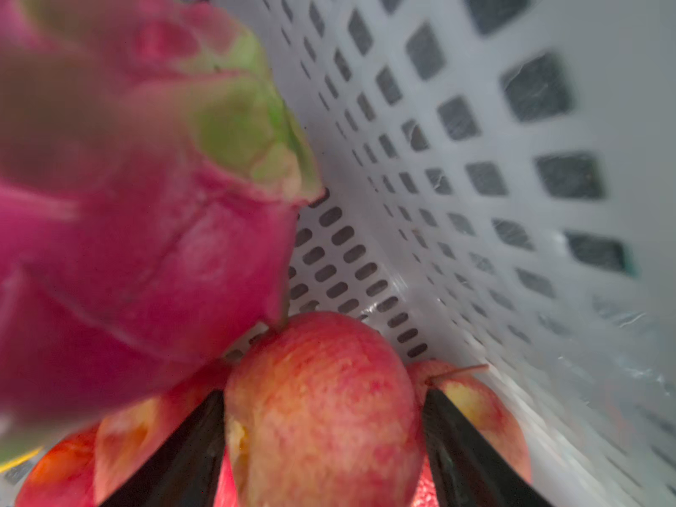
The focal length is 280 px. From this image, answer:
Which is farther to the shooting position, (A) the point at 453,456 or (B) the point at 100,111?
(A) the point at 453,456

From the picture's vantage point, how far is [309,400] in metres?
0.073

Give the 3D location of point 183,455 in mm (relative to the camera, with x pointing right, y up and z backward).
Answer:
(-36, -44, -66)

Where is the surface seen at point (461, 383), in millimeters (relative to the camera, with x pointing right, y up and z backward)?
(50, -49, -119)

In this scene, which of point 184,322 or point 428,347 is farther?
point 428,347

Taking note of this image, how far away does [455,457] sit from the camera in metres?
0.073

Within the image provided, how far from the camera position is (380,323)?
13.9 centimetres

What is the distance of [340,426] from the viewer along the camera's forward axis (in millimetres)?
71

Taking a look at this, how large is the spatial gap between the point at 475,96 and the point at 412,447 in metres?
0.077

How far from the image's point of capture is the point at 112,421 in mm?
93

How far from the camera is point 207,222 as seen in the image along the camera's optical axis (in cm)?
4.7

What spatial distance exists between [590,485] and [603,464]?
2.8 cm

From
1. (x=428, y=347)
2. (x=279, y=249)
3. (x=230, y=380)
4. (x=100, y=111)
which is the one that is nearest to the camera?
(x=100, y=111)

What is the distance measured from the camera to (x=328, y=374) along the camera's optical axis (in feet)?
0.248

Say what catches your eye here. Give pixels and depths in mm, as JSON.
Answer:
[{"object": "white basket", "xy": [486, 175], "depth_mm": 48}, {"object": "red apple", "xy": [324, 408], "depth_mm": 72}]

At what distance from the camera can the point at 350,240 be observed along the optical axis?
0.414 feet

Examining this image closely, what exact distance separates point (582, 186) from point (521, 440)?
0.110 meters
